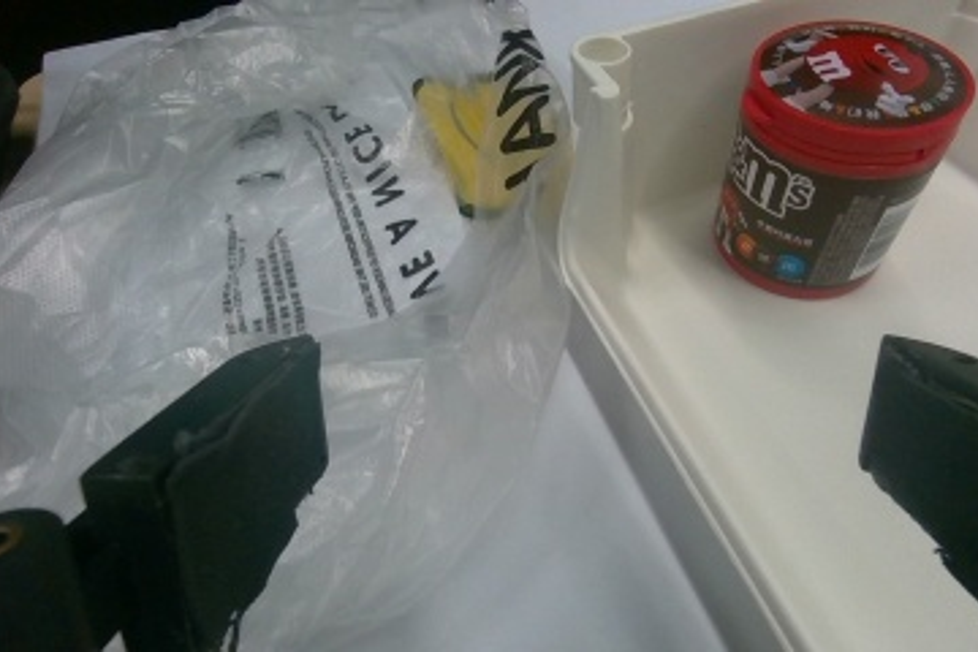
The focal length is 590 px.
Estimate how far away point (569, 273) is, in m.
0.20
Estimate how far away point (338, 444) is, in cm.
16.2
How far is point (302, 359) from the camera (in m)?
0.08
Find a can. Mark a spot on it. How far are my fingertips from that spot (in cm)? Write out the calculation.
Where the fingertips would meet: at (588, 359), depth: about 11.2 cm
Can: at (862, 91), depth: about 17.1 cm
Forward = object depth - fingertip depth = 17.1 - 11.2 = 5.9 cm
Right of the fingertips: about 8.4 cm
Down from the fingertips: about -7.5 cm
Total distance = sqrt(forward^2 + right^2 + down^2) = sqrt(5.9^2 + 8.4^2 + (-7.5)^2) = 12.7 cm
